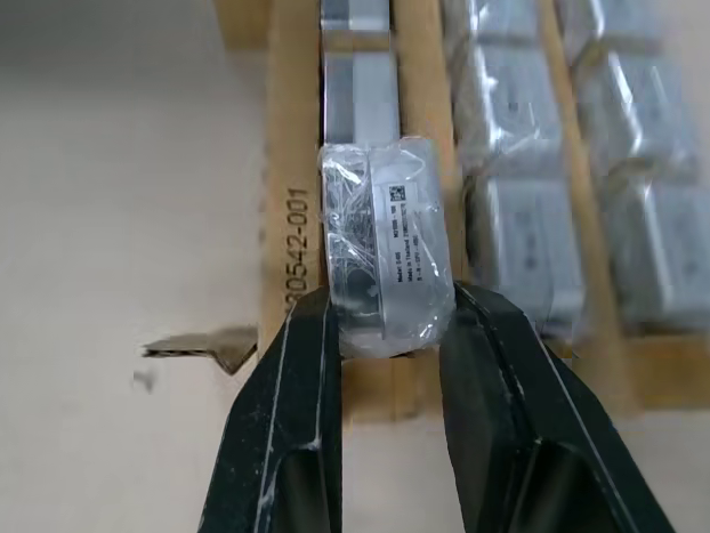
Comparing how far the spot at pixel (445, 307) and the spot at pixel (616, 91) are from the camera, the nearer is the spot at pixel (445, 307).
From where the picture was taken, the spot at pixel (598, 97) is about 13.9 centimeters away.
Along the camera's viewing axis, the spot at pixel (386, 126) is 13.2 centimeters out.
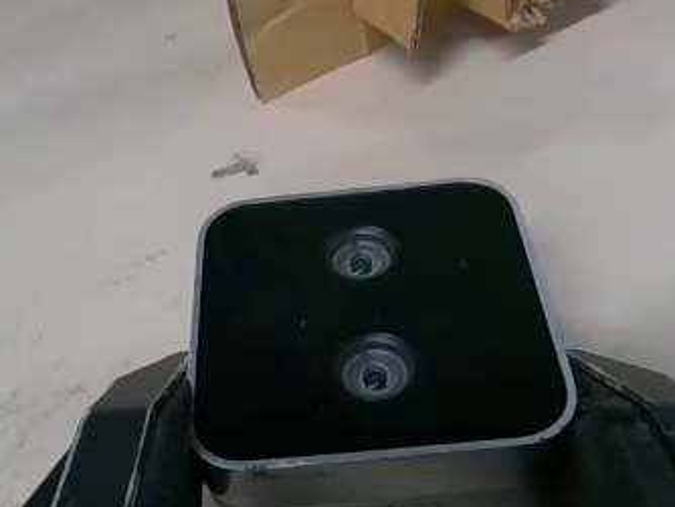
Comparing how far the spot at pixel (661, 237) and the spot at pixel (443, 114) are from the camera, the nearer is the spot at pixel (661, 237).
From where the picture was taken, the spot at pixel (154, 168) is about 15.3 centimeters away.
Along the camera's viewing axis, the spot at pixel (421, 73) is 16.7 centimeters out.
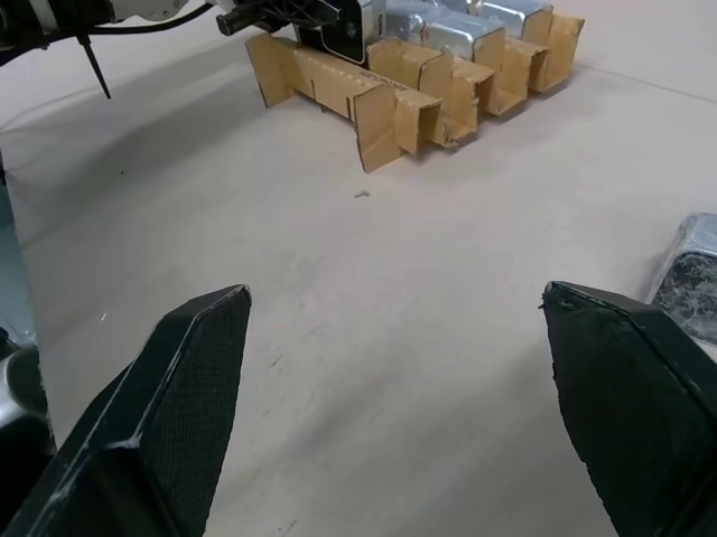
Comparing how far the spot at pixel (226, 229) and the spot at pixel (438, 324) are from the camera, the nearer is the spot at pixel (438, 324).
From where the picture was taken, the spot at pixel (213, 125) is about 34.1 centimeters away.
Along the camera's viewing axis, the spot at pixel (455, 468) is 14.2 centimeters out.
